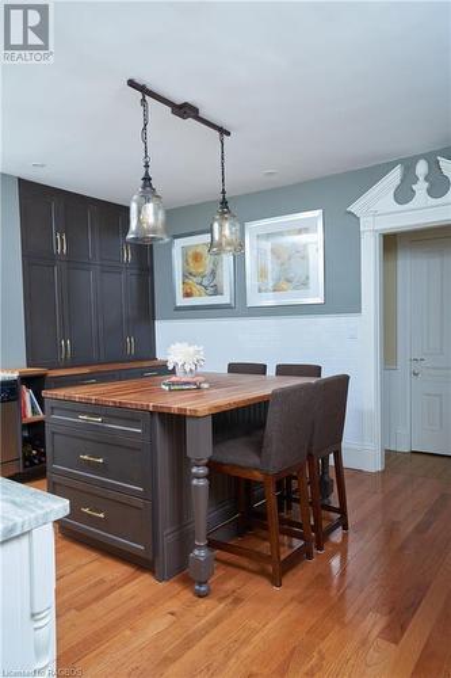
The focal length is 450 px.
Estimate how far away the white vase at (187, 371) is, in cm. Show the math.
Edges: (175, 371), (196, 371)
Physical size ≈ 13.2 cm
Apparent size = 196 - 175 = 21 px
Depth = focal length * physical size / apparent size = 450 * 13.2 / 21 = 282.9 cm
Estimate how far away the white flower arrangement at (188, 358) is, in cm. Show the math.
Edges: (166, 358), (204, 358)
Physical size ≈ 22.7 cm
Apparent size = 204 - 166 = 38 px
Depth = focal length * physical size / apparent size = 450 * 22.7 / 38 = 268.8 cm
